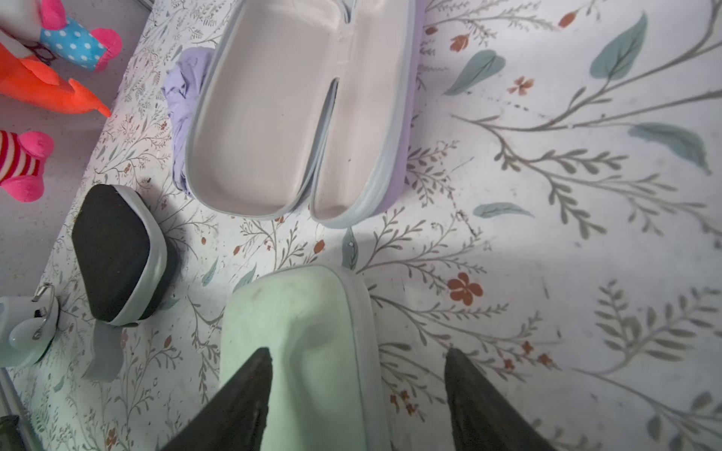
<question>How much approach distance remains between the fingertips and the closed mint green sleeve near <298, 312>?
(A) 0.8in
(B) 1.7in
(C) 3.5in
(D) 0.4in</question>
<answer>(A)</answer>
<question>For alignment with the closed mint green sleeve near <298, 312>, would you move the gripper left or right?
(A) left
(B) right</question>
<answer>(A)</answer>
